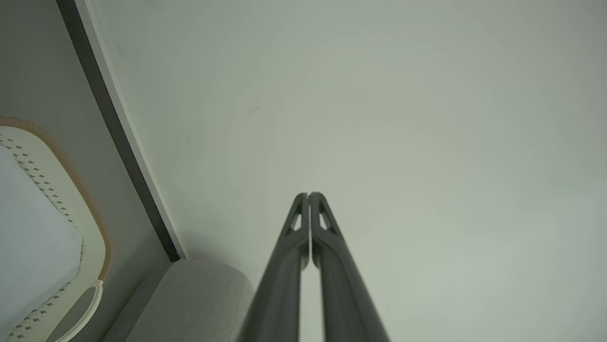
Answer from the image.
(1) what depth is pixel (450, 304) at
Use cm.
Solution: From the lens, pixel (450, 304) is about 94.1 centimeters away.
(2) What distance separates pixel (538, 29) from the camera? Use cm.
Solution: From the lens, pixel (538, 29) is about 42.4 centimeters away.
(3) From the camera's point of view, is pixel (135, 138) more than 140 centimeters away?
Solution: no
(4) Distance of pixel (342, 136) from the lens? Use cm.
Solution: The depth of pixel (342, 136) is 56.4 centimeters.
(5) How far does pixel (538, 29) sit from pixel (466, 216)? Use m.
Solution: As the crow flies, pixel (466, 216) to pixel (538, 29) is 0.484 meters.
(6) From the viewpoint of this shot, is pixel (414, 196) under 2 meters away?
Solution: yes
